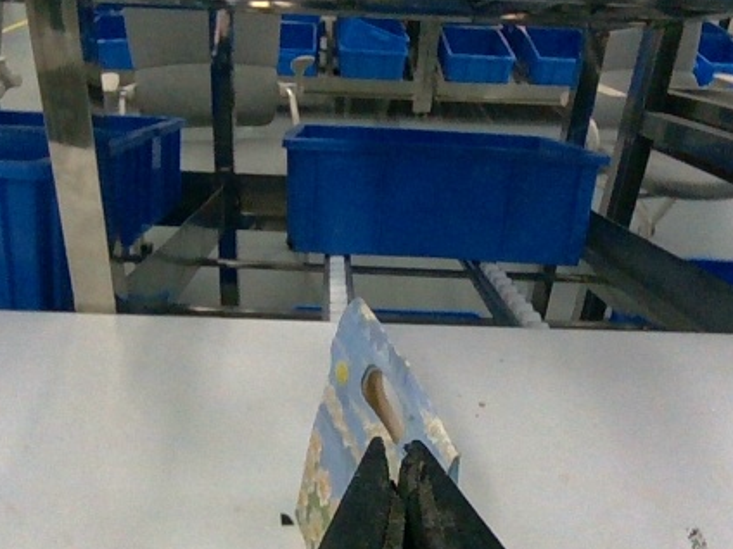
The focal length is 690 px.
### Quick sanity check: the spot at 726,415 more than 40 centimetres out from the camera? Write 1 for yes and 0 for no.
1

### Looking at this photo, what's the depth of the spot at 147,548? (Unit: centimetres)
39.9 centimetres

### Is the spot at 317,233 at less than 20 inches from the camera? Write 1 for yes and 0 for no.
0

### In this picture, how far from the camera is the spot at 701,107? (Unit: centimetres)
111.2 centimetres

